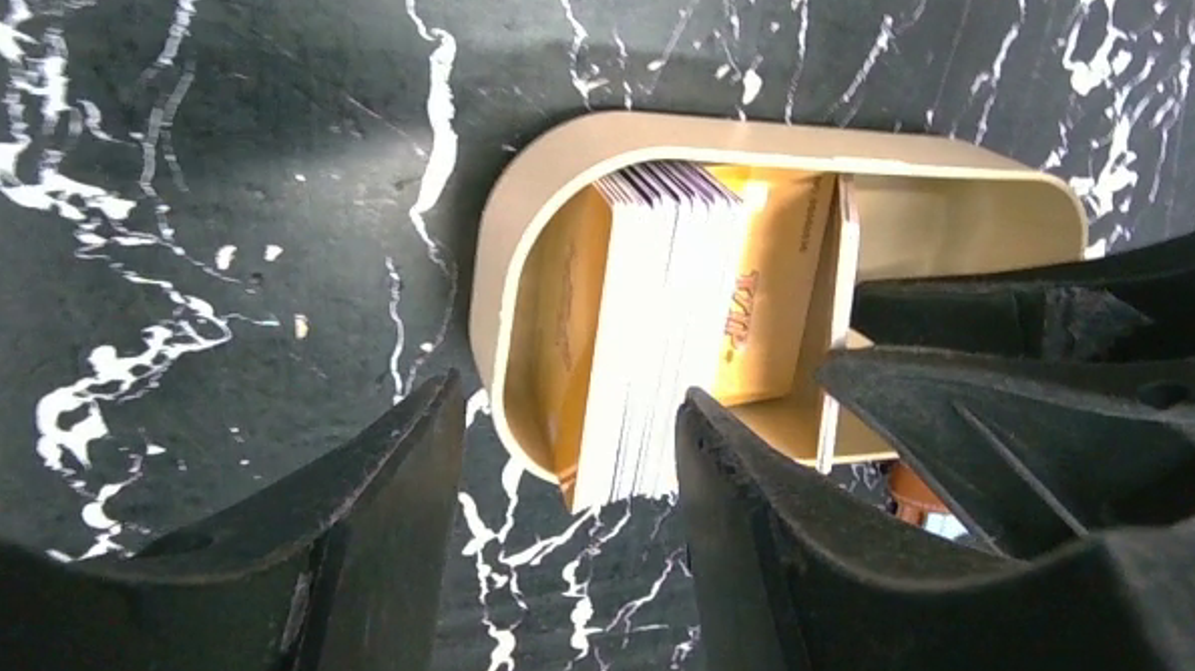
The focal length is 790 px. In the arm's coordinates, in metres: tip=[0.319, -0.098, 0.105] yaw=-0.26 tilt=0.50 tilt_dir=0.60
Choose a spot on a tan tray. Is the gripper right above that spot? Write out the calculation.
Tan tray: at (944, 205)
Where the gripper would land: (501, 277)
Error right in the image: about 0.163 m
Error up in the image: about -0.015 m (measured in the arm's xy plane; from this camera angle, the point appears above the landing spot)
Image right, in the arm's axes = (cos(yaw), sin(yaw)) = (cos(-0.26), sin(-0.26)) = (0.966, -0.257)
Image up, in the arm's axes = (-sin(yaw), cos(yaw)) = (0.257, 0.966)
Move = error right * image right + error up * image up = 0.163 * (0.966, -0.257) + (-0.015) * (0.257, 0.966) = (0.154, -0.056) m
Goal = tip + move = (0.319, -0.098) + (0.154, -0.056) = (0.473, -0.154) m
Length of the move = sqrt(0.154^2 + (-0.056)^2) = 0.164 m
Lined up (within 0.02 m)? 0.164 >= 0.02, so no
